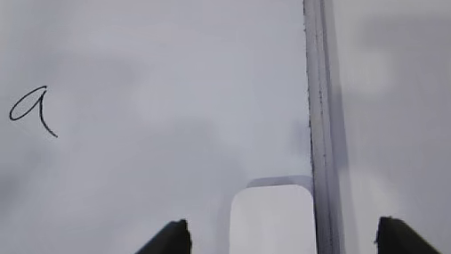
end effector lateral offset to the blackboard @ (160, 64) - 11.3cm to the left
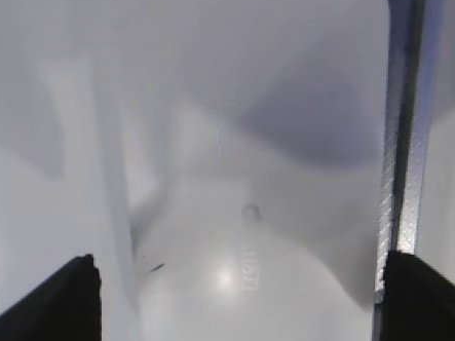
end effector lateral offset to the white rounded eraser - 0.3cm to the right
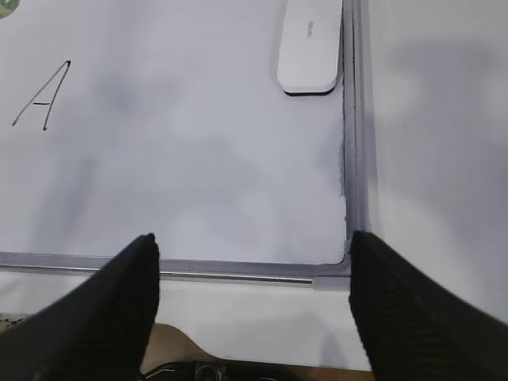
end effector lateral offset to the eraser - 6.7cm to the right
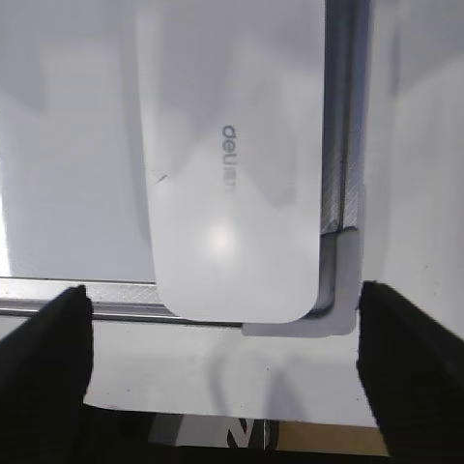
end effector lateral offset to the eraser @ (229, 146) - 0.3cm to the right
